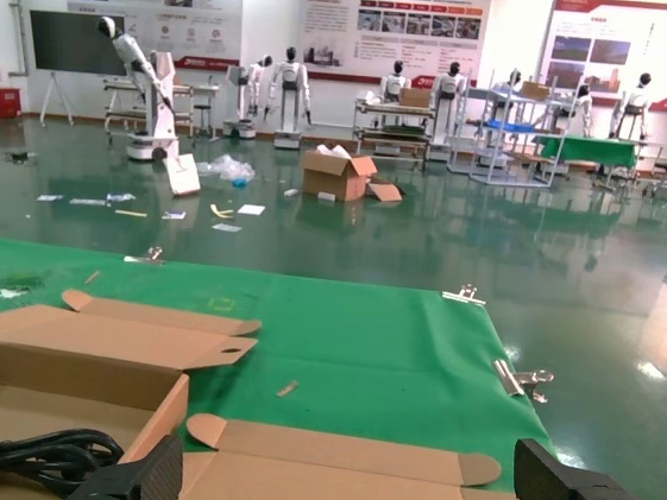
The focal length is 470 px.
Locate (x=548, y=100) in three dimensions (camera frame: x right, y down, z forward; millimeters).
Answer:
(2544, -1774, 5540)

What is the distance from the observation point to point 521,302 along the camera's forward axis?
2.672 metres

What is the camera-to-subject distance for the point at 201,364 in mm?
505

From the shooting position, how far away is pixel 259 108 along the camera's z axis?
20.573ft

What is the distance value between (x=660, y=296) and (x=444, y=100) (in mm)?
3837

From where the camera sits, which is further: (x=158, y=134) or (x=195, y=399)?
(x=158, y=134)

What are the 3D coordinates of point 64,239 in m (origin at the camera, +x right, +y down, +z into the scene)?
(-1.781, -0.071, 3.022)

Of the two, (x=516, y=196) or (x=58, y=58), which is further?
(x=58, y=58)

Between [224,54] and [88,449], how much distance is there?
6.443 metres

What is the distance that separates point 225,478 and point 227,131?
6294 mm

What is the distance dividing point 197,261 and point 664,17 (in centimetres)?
623.7

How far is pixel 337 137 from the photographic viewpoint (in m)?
6.389

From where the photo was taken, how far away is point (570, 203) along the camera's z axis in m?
4.960

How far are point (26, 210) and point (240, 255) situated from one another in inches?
71.49

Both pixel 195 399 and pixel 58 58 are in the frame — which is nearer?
pixel 195 399

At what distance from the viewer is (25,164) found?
15.473ft

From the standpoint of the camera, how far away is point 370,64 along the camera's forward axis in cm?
613.1

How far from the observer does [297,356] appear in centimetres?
63.1

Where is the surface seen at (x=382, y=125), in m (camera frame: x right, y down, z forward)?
(0.643, -1.654, 6.190)

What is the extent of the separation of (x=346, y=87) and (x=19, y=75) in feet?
14.389

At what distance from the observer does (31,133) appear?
590.6 centimetres

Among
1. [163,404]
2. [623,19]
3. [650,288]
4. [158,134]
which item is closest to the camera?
[163,404]

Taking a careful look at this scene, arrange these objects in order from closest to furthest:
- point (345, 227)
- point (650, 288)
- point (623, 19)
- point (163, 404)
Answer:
point (163, 404), point (650, 288), point (345, 227), point (623, 19)
